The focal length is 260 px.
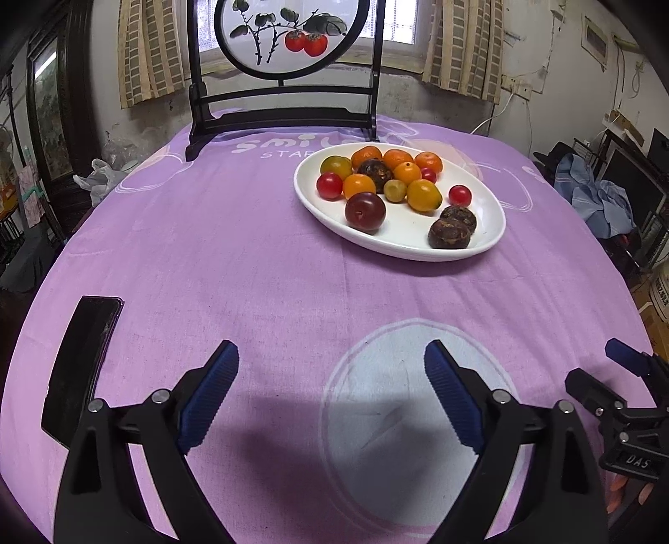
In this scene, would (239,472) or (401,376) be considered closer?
(239,472)

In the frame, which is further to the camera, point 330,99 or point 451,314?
point 330,99

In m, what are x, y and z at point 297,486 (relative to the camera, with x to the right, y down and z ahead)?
(-0.019, 0.125, 0.114)

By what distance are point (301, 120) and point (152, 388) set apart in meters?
0.478

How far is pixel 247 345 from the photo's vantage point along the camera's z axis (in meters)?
0.175

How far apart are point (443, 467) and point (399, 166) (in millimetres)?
312

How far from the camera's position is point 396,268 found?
0.755 feet

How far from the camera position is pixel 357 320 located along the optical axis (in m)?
0.194

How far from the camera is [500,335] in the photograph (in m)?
0.185

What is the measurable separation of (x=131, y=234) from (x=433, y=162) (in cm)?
41.7

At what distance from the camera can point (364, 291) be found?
8.31 inches

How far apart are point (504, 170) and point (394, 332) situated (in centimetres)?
43.5

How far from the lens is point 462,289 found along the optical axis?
8.54 inches

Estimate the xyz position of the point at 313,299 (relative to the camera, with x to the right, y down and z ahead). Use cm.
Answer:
(-1.3, 1.9, 20.5)

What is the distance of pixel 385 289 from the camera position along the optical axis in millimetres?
213

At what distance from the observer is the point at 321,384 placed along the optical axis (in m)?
0.160

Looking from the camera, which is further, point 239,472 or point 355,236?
point 355,236

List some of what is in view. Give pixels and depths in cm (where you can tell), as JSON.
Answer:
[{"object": "purple tablecloth", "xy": [251, 251], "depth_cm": 23.6}, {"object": "dark phone", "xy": [80, 360]}, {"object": "black-framed painted screen", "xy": [289, 63], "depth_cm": 33.4}, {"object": "white oval plate", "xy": [494, 228]}, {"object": "dark purple plum", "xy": [365, 210], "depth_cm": 22.9}]
